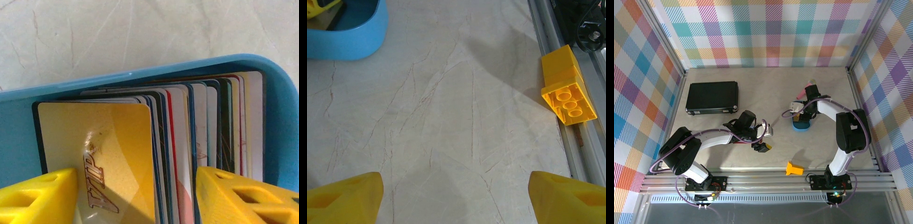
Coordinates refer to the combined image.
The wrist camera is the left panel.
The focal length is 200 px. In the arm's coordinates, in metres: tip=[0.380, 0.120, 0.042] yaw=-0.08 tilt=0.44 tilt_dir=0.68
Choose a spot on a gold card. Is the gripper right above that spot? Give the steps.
Gold card: at (100, 149)
Where the gripper would land: (136, 179)
Offset right in the image ≈ -0.016 m
Offset up in the image ≈ 0.017 m
Image right, in the arm's axes = (cos(yaw), sin(yaw)) = (cos(-0.08), sin(-0.08)) = (0.997, -0.080)
Image up, in the arm's axes = (-sin(yaw), cos(yaw)) = (0.080, 0.997)
Move = offset right × image right + offset up × image up = -0.016 × (0.997, -0.080) + 0.017 × (0.080, 0.997) = (-0.015, 0.018) m
Goal = tip + move = (0.380, 0.120) + (-0.015, 0.018) = (0.365, 0.138) m
Distance to move = √((-0.015)² + 0.018²) = 0.023 m
Lined up (within 0.02 m)? 0.023 ≥ 0.02, so no
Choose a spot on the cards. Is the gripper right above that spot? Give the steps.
Cards: at (177, 134)
Where the gripper would land: (136, 179)
Offset right in the image ≈ 0.016 m
Offset up in the image ≈ 0.022 m
Image right, in the arm's axes = (cos(yaw), sin(yaw)) = (cos(-0.08), sin(-0.08)) = (0.997, -0.080)
Image up, in the arm's axes = (-sin(yaw), cos(yaw)) = (0.080, 0.997)
Move = offset right × image right + offset up × image up = 0.016 × (0.997, -0.080) + 0.022 × (0.080, 0.997) = (0.018, 0.021) m
Goal = tip + move = (0.380, 0.120) + (0.018, 0.021) = (0.398, 0.141) m
Distance to move = √(0.018² + 0.021²) = 0.028 m
Lined up (within 0.02 m)? 0.028 ≥ 0.02, so no
